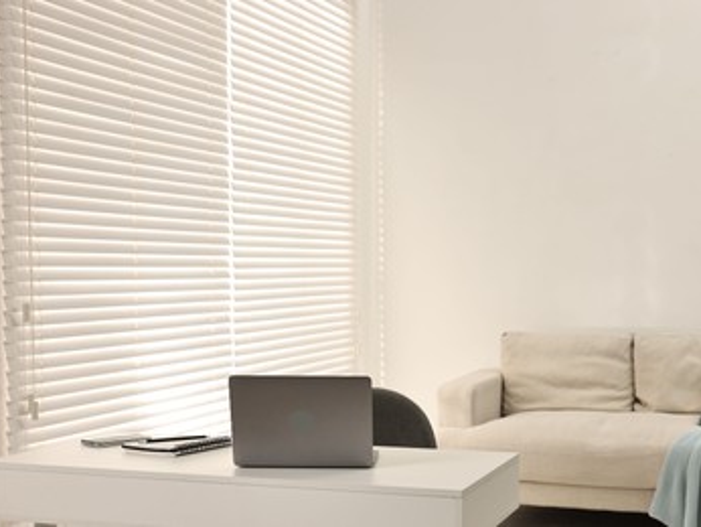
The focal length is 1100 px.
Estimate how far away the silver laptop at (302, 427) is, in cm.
262.3
